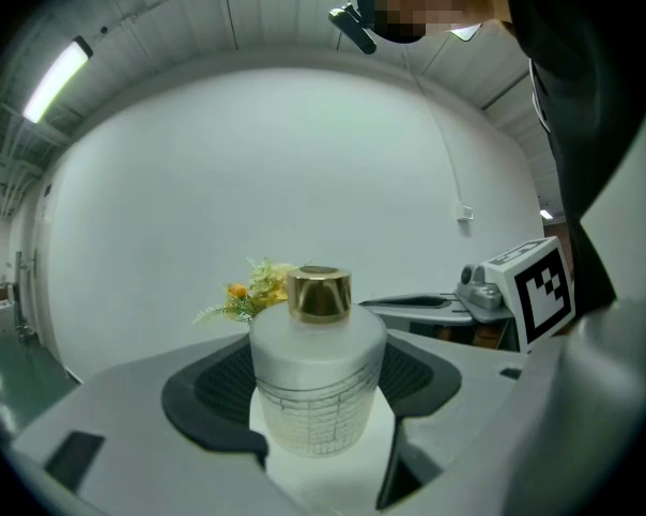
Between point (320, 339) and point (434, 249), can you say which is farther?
point (434, 249)

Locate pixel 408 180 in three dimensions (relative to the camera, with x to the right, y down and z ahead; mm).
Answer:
(358, -326, 593)

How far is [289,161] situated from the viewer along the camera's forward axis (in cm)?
54.3

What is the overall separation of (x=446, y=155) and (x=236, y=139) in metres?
0.995

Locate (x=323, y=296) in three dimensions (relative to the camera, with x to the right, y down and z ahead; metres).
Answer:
(0.000, 0.016, 0.065)

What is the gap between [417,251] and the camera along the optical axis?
0.595 m

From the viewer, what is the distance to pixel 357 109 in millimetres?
574

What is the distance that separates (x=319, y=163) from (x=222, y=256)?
0.491 meters

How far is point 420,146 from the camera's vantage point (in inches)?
23.86

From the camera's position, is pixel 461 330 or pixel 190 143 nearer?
pixel 461 330

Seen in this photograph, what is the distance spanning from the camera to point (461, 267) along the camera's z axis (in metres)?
0.622

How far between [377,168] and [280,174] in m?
0.377

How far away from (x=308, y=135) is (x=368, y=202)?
366mm

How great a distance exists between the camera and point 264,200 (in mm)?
533

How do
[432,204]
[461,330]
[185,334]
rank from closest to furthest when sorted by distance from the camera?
[461,330], [185,334], [432,204]

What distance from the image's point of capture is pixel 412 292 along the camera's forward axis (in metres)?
0.589

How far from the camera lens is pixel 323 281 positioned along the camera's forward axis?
0.211ft
